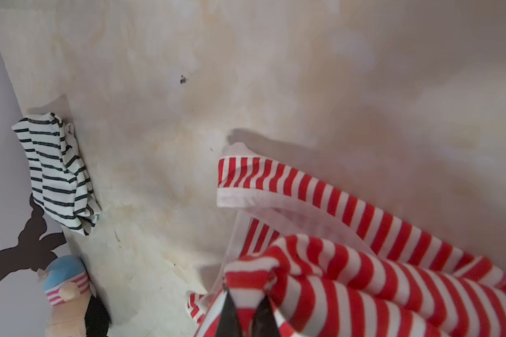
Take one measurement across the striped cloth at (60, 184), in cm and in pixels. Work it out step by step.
Actual span ~ 17.8 cm
Edge pixels: (37, 115), (76, 231)
Span in pixels = sqrt((76 - 37)**2 + (231 - 115)**2) = 122 px
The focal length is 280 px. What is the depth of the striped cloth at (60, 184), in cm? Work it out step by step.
Distance = focal length * actual span / span in pixels = 280 * 17.8 / 122 = 40.9 cm
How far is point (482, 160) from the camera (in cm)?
12.1
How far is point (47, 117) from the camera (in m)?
0.394
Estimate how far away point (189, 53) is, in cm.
22.0
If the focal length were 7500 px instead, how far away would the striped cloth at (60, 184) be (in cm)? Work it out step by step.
Distance = focal length * actual span / span in pixels = 7500 * 17.8 / 122 = 1094.3 cm
